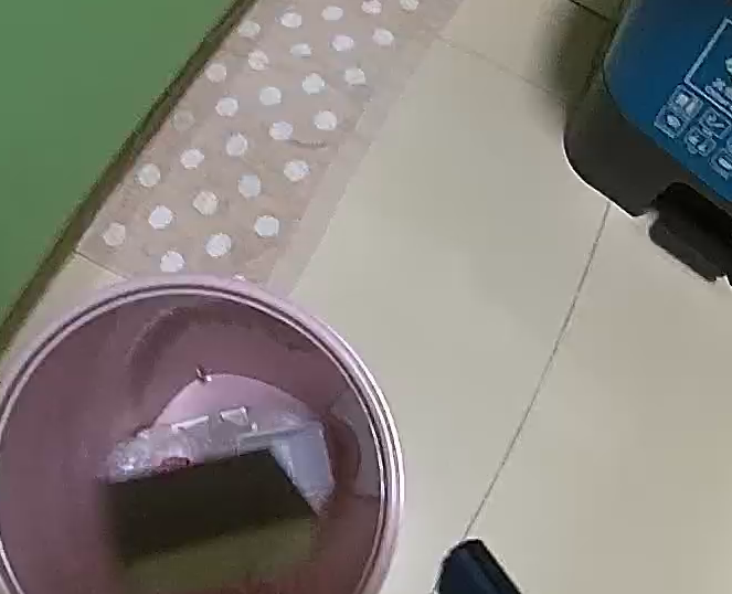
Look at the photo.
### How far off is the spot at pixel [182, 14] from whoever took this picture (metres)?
About 0.604 m from the camera.

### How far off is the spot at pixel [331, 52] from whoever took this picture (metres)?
About 0.751 m from the camera.

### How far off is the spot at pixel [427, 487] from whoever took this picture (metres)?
About 0.598 m from the camera.

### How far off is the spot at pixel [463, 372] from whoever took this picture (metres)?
About 0.639 m from the camera.

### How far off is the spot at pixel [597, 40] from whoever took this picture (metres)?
About 0.818 m from the camera.

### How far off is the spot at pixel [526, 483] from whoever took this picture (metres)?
About 0.610 m from the camera.

